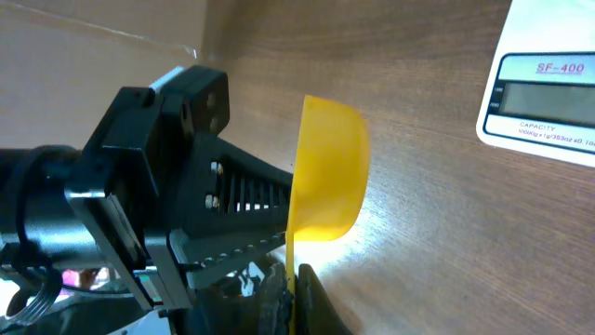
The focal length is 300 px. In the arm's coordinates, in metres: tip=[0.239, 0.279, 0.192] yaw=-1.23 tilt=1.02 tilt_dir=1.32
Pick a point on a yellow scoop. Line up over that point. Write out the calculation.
Yellow scoop: at (333, 142)
Spot straight below the gripper: (522, 228)
Gap right in the picture ~ -0.010 m
Gap up in the picture ~ 0.046 m
Picture right, in the arm's axes = (cos(yaw), sin(yaw)) = (cos(-1.23), sin(-1.23)) = (0.334, -0.942)
Picture up, in the arm's axes = (-sin(yaw), cos(yaw)) = (0.942, 0.334)
Move = gap right * picture right + gap up * picture up = -0.010 * (0.334, -0.942) + 0.046 * (0.942, 0.334) = (0.040, 0.025) m
Goal = tip + move = (0.239, 0.279) + (0.040, 0.025) = (0.279, 0.304) m
Length of the move = sqrt(0.040**2 + 0.025**2) = 0.047 m
Lined up to begin with (within 0.02 m)? 0.047 >= 0.02, so no
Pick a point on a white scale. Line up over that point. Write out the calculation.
White scale: at (535, 120)
Spot straight below the gripper: (522, 228)
Gap right in the picture ~ 0.015 m
Gap up in the picture ~ 0.073 m
Picture right, in the arm's axes = (cos(yaw), sin(yaw)) = (cos(-1.23), sin(-1.23)) = (0.334, -0.942)
Picture up, in the arm's axes = (-sin(yaw), cos(yaw)) = (0.942, 0.334)
Move = gap right * picture right + gap up * picture up = 0.015 * (0.334, -0.942) + 0.073 * (0.942, 0.334) = (0.074, 0.010) m
Goal = tip + move = (0.239, 0.279) + (0.074, 0.010) = (0.313, 0.289) m
Length of the move = sqrt(0.074**2 + 0.010**2) = 0.075 m
Lined up to begin with (within 0.02 m)? 0.075 >= 0.02, so no
